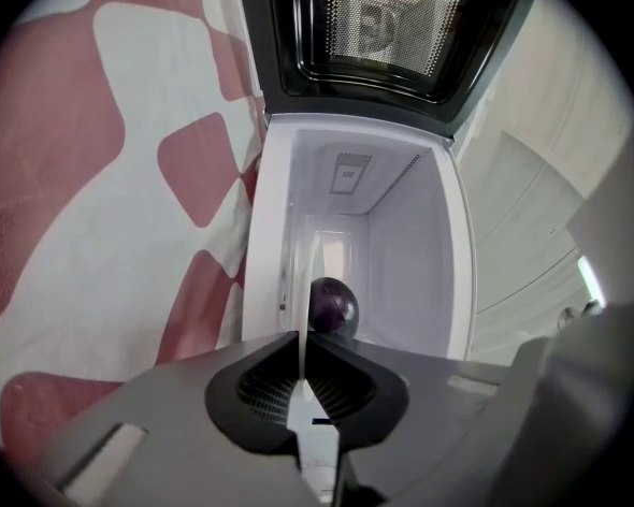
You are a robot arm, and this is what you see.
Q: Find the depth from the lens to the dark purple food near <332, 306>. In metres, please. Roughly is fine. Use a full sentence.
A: The distance between the lens and the dark purple food near <332, 306> is 0.11 metres.
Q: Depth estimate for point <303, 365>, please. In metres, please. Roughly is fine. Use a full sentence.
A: In this image, the depth of point <303, 365> is roughly 0.10 metres.
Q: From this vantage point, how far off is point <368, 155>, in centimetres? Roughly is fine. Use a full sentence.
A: From the lens, point <368, 155> is about 22 centimetres away.
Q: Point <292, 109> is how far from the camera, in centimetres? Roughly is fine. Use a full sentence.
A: The range from the camera to point <292, 109> is 14 centimetres.
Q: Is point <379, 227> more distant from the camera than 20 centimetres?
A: yes
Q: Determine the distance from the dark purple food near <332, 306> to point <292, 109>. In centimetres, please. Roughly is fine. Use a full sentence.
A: From the dark purple food near <332, 306> to point <292, 109> it is 20 centimetres.
